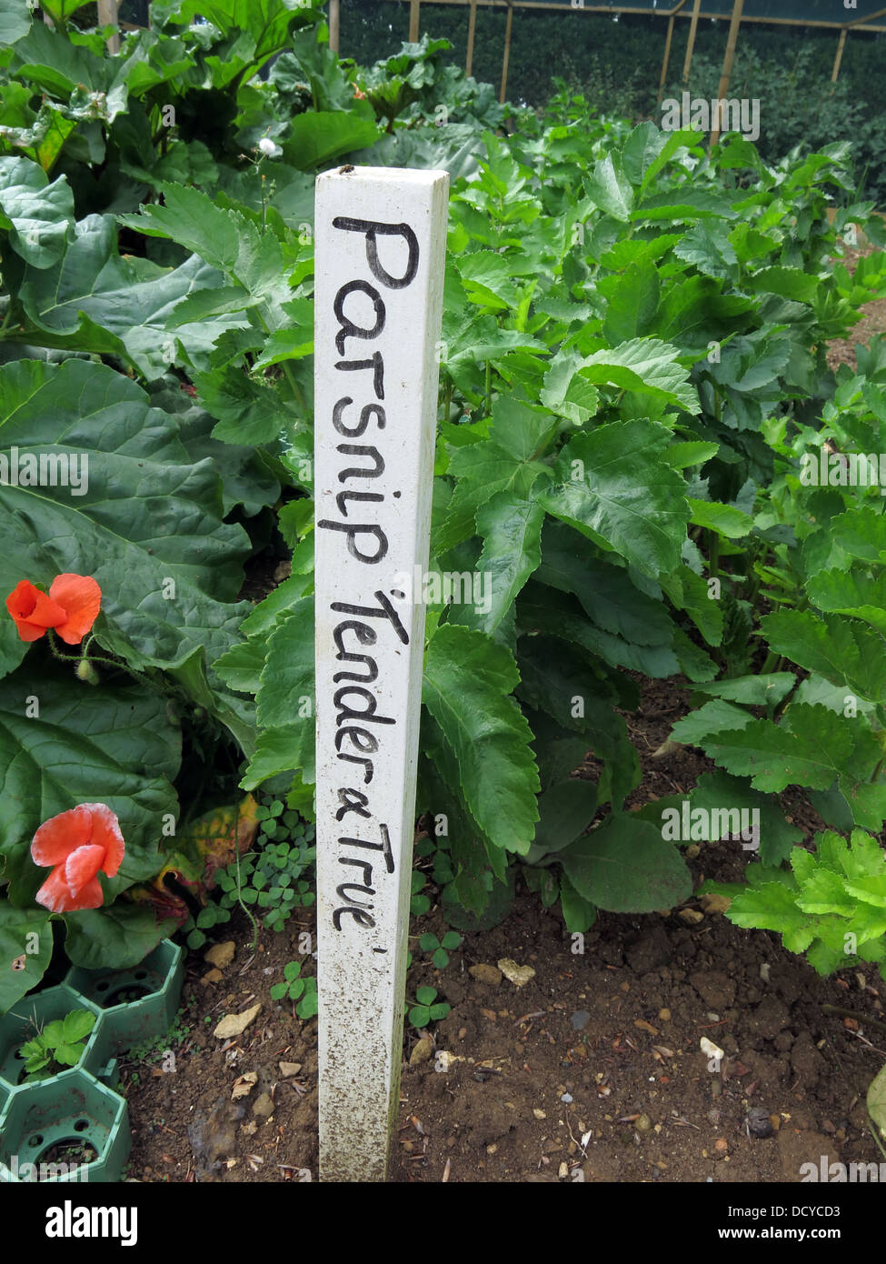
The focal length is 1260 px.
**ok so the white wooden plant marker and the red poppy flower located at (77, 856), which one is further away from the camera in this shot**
the red poppy flower

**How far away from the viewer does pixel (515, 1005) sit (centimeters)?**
67.3 cm

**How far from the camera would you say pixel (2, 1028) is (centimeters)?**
65.0 cm

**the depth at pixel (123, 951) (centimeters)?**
68.4 cm

